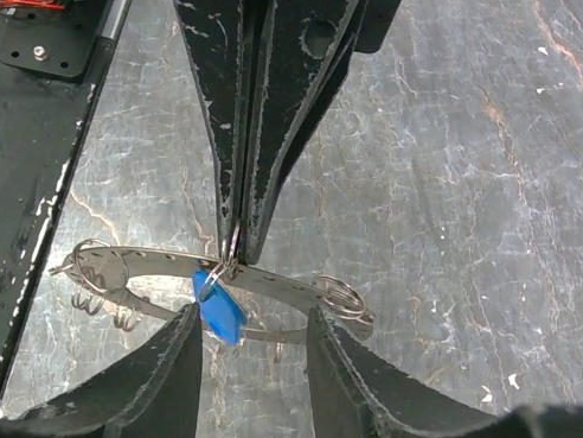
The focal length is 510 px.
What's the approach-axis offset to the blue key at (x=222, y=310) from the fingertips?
0.6 inches
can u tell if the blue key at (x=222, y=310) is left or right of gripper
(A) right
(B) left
B
